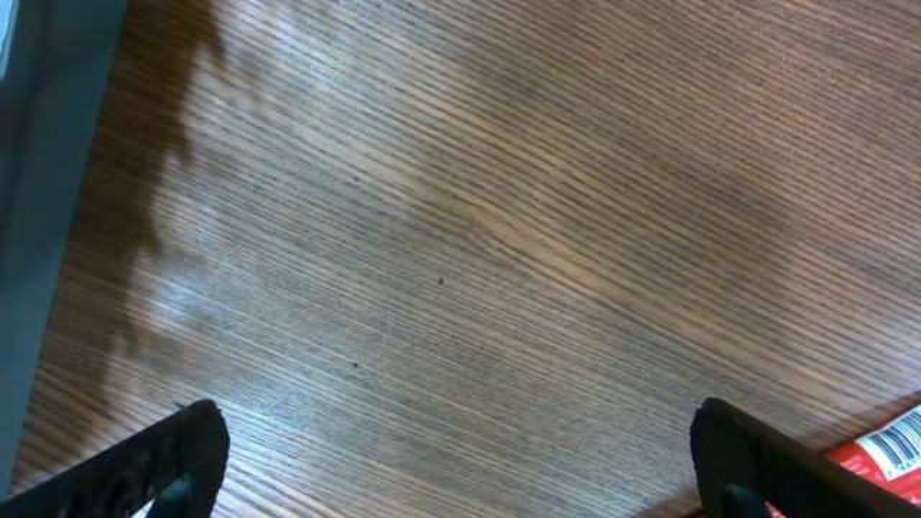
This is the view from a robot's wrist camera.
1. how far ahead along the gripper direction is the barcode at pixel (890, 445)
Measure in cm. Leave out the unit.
4.3
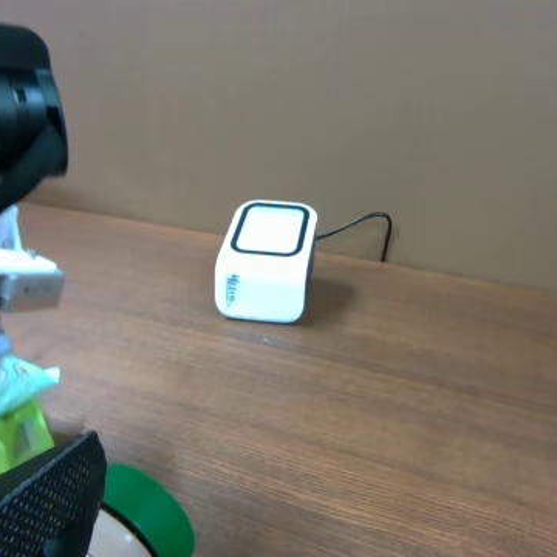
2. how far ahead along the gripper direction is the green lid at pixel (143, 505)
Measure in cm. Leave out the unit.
9.2
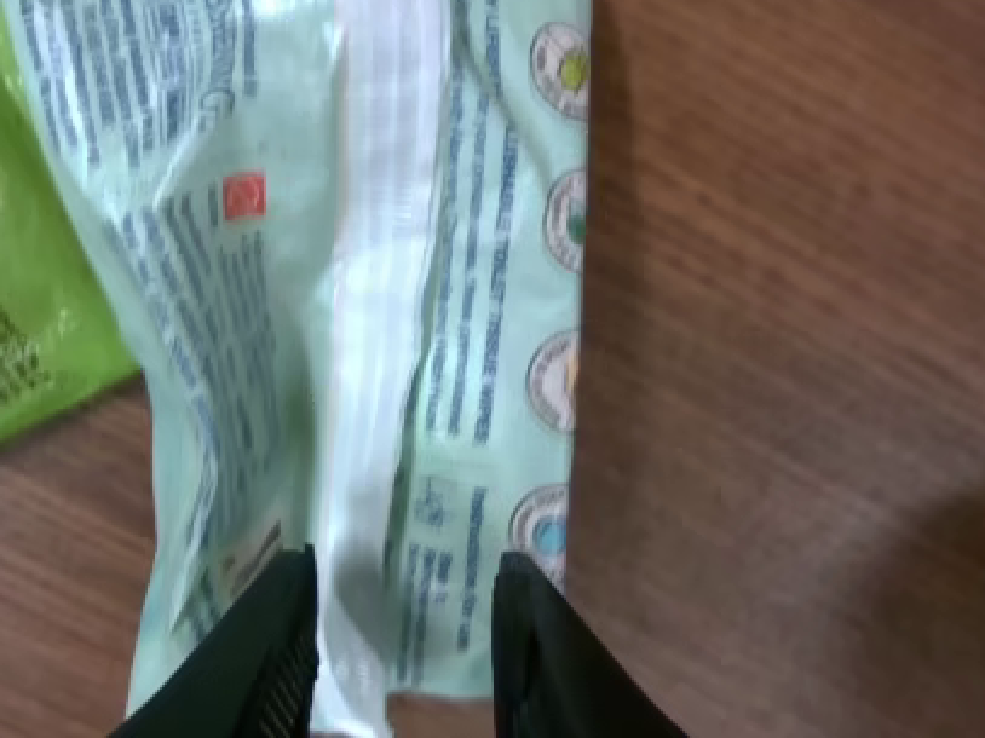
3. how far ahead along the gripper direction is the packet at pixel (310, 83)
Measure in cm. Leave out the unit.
3.4
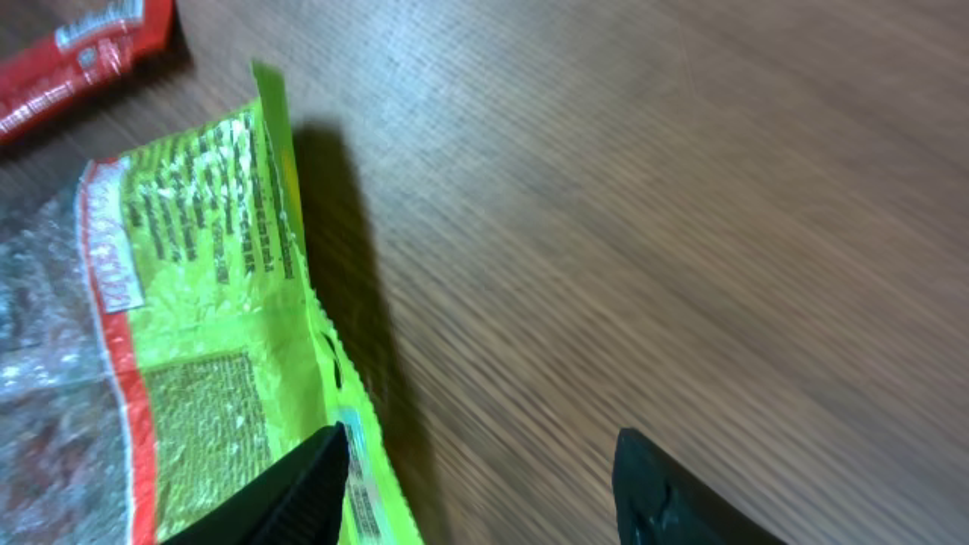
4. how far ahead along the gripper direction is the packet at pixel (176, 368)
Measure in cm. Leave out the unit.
4.7
